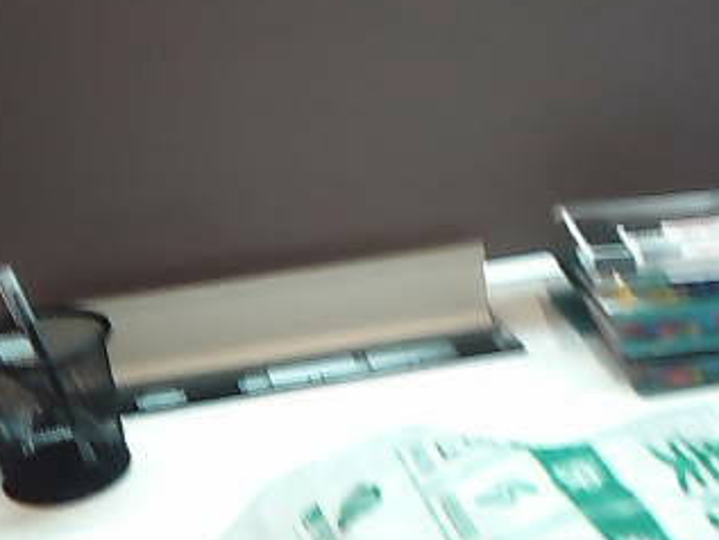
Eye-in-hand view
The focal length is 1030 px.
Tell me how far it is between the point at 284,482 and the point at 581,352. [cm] Just about 42 centimeters.
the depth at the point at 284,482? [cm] That's 41 centimeters.
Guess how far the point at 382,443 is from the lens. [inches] Somewhere near 17 inches.
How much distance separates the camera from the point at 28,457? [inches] It's about 25 inches away.
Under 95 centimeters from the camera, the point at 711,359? yes
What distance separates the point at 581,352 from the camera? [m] The point at 581,352 sits about 0.78 meters away.
